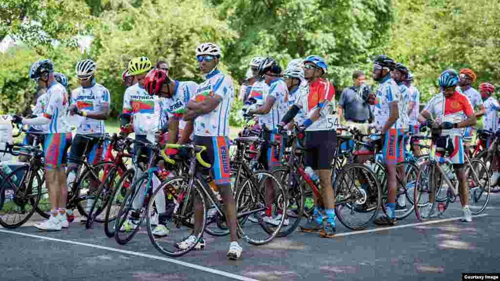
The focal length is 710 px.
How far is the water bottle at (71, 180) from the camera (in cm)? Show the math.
Opposite edges: (72, 170), (69, 191)
Actual size ≈ 28.8 cm
Size in pixels = √((72 − 69)² + (191 − 170)²) = 21 px
Distance from the camera = focal length × actual size / size in pixels = 710 × 28.8 / 21 = 973.7 cm
